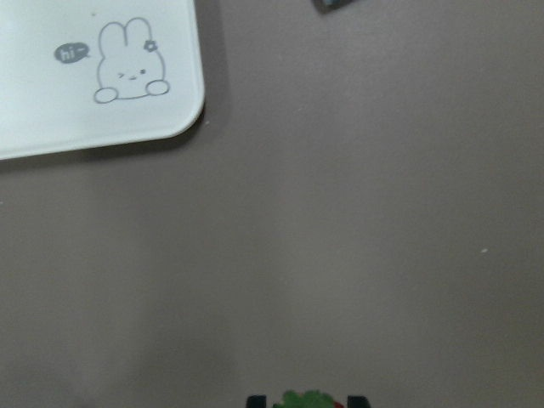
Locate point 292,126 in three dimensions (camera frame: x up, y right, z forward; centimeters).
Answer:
(5.7, 1.5, 29.5)

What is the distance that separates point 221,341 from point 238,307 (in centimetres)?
2.9

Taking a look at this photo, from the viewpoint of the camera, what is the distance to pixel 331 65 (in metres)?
0.294

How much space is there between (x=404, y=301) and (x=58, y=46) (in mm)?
331

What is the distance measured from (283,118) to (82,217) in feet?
0.569

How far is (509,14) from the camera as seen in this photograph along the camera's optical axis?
286 millimetres

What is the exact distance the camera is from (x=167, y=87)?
302mm

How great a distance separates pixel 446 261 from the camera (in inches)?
11.19

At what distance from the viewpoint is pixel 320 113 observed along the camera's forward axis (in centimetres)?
29.4

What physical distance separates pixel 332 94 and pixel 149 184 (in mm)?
155

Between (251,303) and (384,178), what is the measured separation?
13.6 centimetres

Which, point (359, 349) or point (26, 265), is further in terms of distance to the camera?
point (26, 265)

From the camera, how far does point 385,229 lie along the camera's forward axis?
0.945ft

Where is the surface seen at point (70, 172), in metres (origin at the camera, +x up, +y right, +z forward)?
(0.023, -0.159, 0.307)

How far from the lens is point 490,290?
281 mm

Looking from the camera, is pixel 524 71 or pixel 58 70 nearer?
pixel 524 71

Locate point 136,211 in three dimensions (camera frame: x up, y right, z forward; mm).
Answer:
(-7, -105, 302)

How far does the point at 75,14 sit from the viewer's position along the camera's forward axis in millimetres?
310

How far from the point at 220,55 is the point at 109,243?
0.168m

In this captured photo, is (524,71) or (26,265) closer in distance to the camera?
(524,71)

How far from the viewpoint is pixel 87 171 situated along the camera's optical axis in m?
0.306
